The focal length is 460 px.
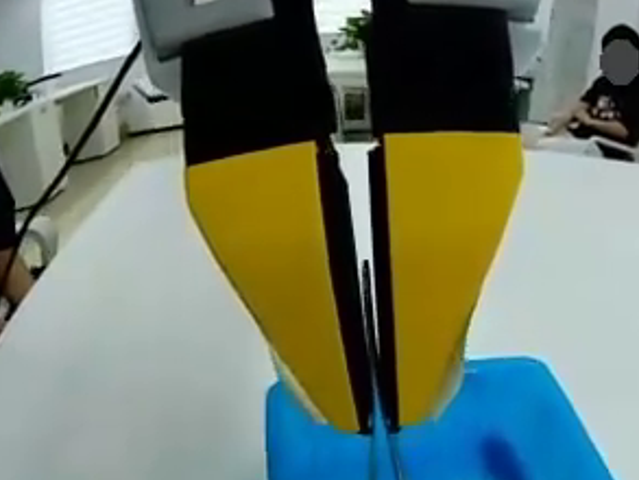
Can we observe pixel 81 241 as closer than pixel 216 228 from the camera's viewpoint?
No

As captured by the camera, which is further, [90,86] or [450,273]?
[90,86]

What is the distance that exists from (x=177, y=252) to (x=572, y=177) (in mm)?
542

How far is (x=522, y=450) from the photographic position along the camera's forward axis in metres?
0.179

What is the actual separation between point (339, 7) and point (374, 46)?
13.093 feet

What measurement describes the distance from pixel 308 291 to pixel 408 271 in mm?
15

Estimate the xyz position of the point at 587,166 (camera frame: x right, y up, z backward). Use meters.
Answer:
(0.434, 0.142, -0.674)

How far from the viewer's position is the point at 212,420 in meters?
0.229

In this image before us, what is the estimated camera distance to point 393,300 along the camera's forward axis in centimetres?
6.9

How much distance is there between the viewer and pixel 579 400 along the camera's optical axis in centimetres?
22.4

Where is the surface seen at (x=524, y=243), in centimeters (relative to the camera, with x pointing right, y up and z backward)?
(19.1, 0.2, -40.6)

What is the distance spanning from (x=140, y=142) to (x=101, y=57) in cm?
103.3

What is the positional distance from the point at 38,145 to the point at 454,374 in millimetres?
3630

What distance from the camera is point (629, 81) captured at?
5.801 feet

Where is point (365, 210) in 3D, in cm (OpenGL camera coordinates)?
(4.6, 3.0, -47.3)

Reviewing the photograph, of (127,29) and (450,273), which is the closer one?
(450,273)

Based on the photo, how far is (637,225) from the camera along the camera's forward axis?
1.503 feet

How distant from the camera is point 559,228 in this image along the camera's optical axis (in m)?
0.439

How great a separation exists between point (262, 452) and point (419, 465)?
0.254ft

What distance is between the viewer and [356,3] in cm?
353.3

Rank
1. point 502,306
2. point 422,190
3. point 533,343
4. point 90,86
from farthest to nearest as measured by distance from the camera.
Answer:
point 90,86, point 502,306, point 533,343, point 422,190

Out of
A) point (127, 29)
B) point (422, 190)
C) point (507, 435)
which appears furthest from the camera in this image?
point (127, 29)

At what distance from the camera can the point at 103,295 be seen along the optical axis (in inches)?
13.89
